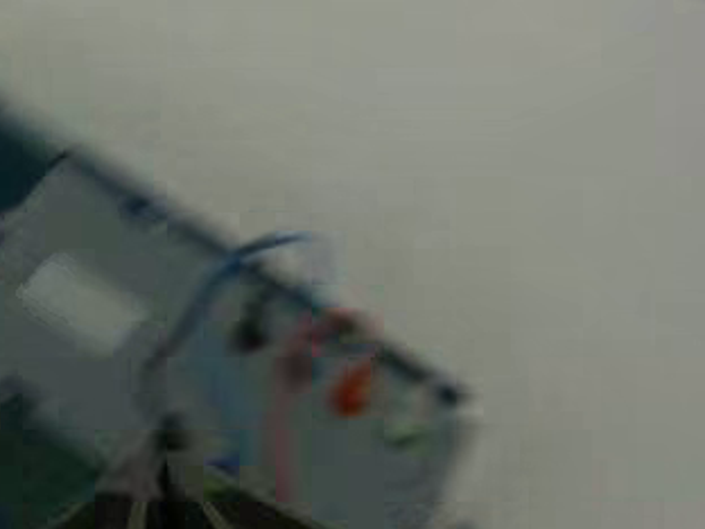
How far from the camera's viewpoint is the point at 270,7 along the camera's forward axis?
21.83 inches

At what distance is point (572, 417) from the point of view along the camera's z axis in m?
0.477

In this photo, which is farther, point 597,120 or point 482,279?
point 597,120

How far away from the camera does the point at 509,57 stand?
561 millimetres

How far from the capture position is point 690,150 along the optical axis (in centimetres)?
55.0

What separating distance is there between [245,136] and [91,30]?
11.0 cm

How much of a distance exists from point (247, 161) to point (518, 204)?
13.7 centimetres

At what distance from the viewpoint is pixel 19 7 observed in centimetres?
53.1

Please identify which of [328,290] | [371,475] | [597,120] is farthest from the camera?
[597,120]

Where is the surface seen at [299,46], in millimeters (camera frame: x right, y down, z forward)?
(-31, -120, 546)

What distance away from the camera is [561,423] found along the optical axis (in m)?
0.474

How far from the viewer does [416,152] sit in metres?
0.527

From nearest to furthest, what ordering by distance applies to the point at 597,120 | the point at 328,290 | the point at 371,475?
the point at 371,475 < the point at 328,290 < the point at 597,120

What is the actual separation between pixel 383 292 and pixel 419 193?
0.060 m

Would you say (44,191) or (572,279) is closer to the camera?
(44,191)

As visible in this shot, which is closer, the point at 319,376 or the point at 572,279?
the point at 319,376

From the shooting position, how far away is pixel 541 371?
0.484 meters

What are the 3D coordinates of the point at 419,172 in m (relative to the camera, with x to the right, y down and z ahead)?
(0.031, -0.047, 0.522)

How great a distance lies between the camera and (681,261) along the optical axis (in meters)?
0.521

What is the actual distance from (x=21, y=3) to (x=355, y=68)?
0.630 ft

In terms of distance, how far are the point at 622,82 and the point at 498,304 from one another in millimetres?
149

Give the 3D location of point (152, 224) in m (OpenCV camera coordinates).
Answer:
(-0.086, -0.018, 0.413)

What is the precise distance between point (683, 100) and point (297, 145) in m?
0.201
